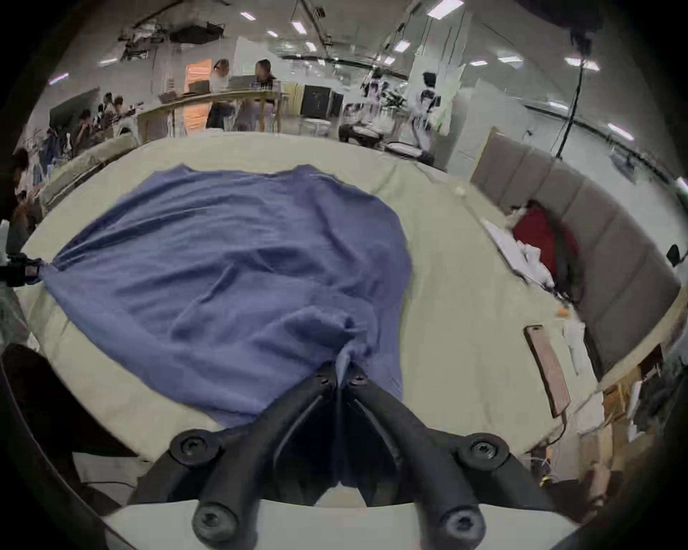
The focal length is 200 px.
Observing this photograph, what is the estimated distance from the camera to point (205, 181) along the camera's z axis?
33.4 centimetres

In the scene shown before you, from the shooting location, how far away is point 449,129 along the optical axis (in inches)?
96.43

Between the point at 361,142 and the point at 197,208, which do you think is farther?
the point at 361,142

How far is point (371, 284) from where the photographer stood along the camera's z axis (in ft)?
0.749

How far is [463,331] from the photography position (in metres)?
0.227

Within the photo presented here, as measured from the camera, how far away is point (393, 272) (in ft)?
0.821

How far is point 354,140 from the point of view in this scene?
305.1 cm

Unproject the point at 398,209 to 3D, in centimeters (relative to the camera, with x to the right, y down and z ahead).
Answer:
(11.8, -14.1, 41.5)

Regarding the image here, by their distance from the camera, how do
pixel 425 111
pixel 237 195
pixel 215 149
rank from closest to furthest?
pixel 237 195, pixel 215 149, pixel 425 111

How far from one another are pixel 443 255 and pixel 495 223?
416mm

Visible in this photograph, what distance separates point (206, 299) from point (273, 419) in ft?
0.520

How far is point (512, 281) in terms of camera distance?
13.21 inches

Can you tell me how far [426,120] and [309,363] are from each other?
126.20 inches

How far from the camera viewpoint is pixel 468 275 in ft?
1.014

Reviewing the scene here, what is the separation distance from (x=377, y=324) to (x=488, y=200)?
95.5 centimetres

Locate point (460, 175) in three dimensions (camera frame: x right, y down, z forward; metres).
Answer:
(1.768, -1.522, 2.538)

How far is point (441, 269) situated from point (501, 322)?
0.431 ft

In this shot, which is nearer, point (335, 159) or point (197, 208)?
point (197, 208)

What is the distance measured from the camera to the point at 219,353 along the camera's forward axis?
140 millimetres

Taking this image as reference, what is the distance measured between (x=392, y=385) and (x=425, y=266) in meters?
0.193

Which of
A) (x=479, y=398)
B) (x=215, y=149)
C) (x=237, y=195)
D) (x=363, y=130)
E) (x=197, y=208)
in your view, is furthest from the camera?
(x=363, y=130)

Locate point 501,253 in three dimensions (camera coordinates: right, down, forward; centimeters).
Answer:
(39.1, -5.5, 40.8)
